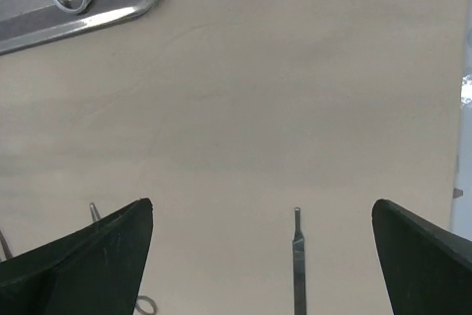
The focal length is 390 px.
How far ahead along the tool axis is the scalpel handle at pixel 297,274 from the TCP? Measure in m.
0.059 metres

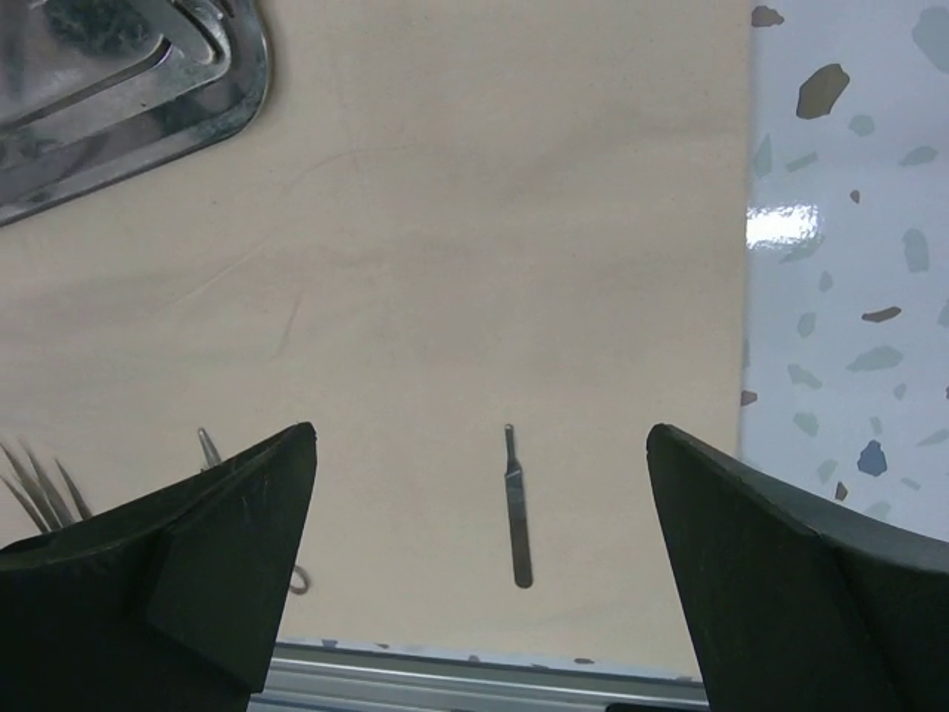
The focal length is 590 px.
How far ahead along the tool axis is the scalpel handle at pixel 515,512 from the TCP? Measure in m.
0.067 metres

